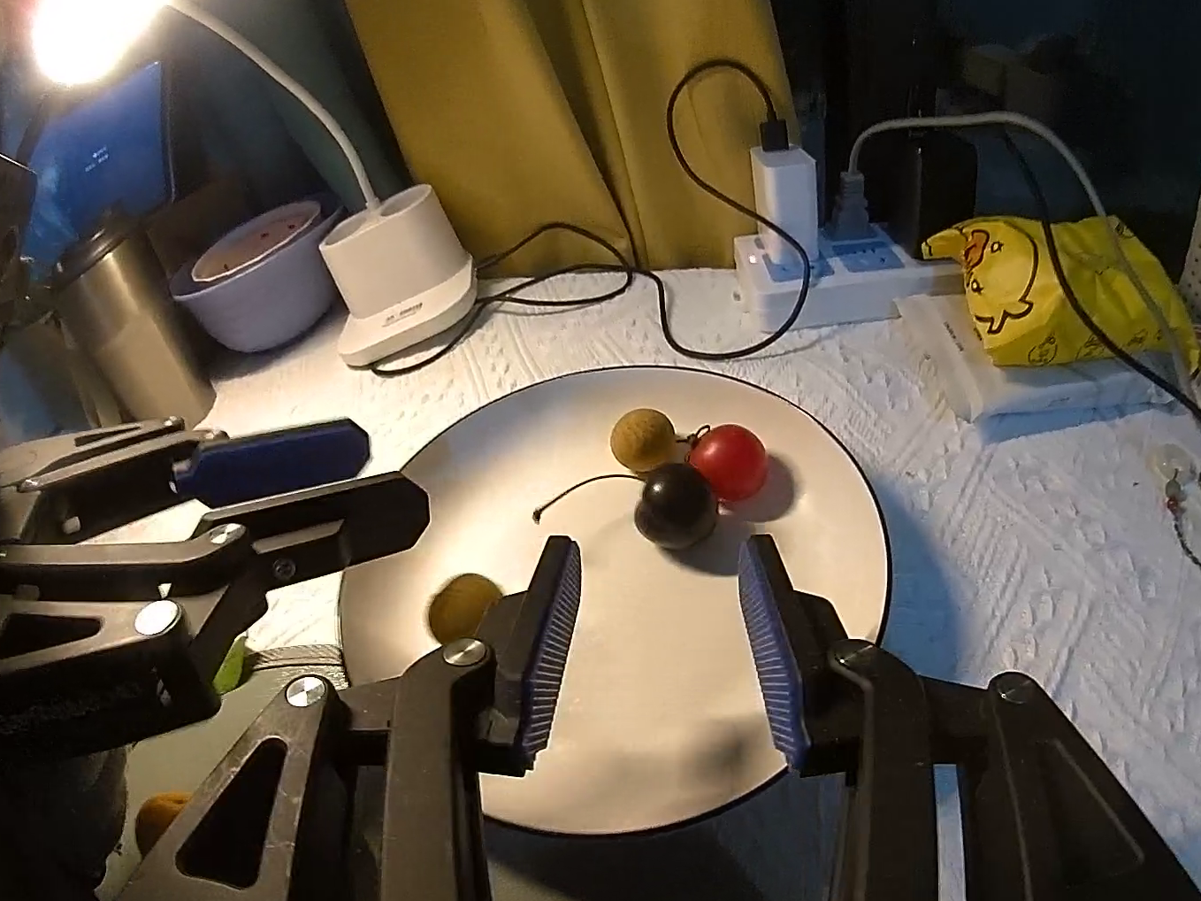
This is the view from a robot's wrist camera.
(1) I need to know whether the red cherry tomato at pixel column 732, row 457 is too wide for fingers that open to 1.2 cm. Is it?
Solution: yes
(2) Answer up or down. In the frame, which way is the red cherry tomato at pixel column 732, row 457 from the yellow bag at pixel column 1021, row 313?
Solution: down
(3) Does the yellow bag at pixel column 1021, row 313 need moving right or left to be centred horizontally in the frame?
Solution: left
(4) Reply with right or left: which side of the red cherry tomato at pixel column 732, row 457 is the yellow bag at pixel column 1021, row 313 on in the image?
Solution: right
